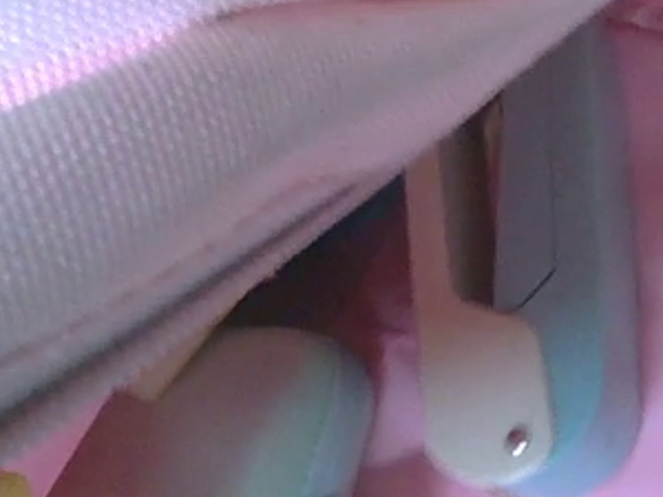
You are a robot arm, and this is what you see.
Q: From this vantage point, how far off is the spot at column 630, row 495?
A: ~216 mm.
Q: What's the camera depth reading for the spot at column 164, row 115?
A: ~77 mm.
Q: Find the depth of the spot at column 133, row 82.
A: ~76 mm.
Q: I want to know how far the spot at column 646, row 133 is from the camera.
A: ~222 mm.
